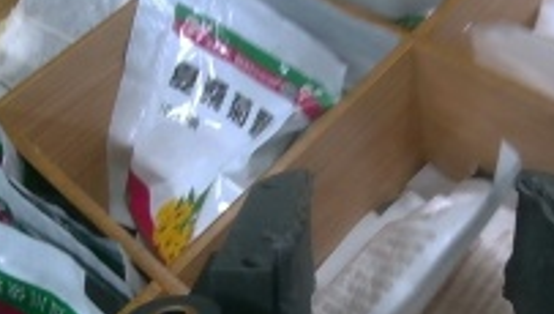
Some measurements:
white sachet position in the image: (x=402, y=268)
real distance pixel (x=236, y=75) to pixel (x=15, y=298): 2.6 in.
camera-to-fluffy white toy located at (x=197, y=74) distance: Fluffy white toy not found.
